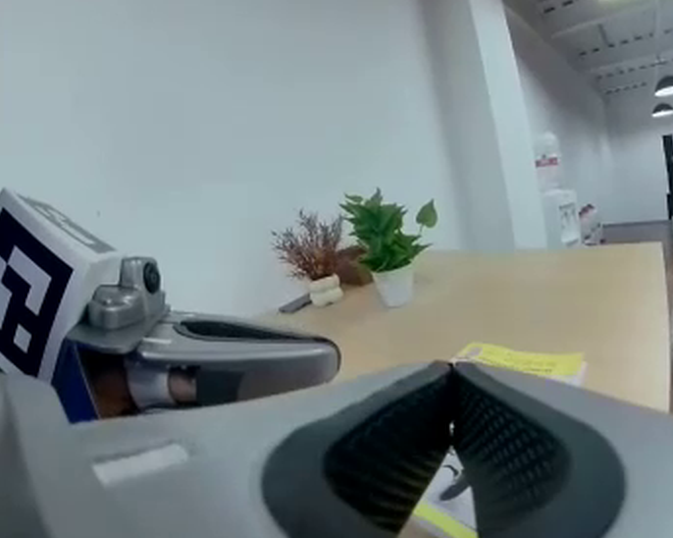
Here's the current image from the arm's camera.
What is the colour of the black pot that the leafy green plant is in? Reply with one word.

White

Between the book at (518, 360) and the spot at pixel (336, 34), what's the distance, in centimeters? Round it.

136 cm

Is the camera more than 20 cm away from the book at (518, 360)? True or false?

true

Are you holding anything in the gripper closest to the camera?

No, its fingertips are closed together with nothing visible held between them.

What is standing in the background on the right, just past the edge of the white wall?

A water dispenser.

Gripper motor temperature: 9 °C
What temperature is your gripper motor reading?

My gripper motor is reading 9 °C.

